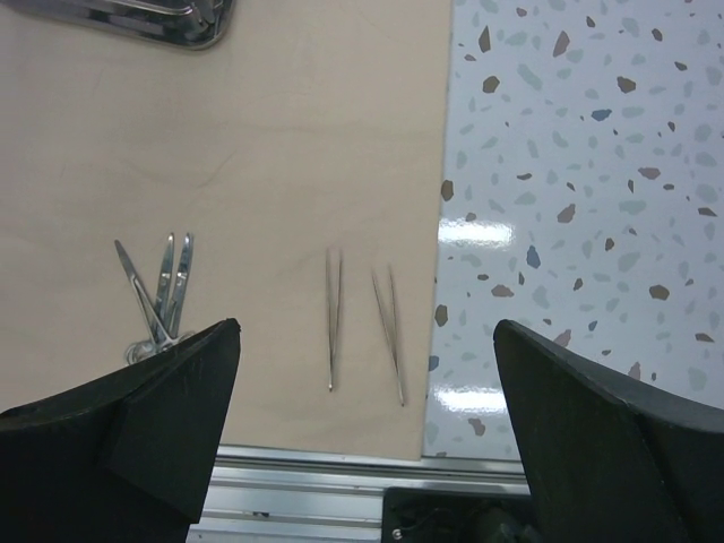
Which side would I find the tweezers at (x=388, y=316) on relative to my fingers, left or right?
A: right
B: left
A
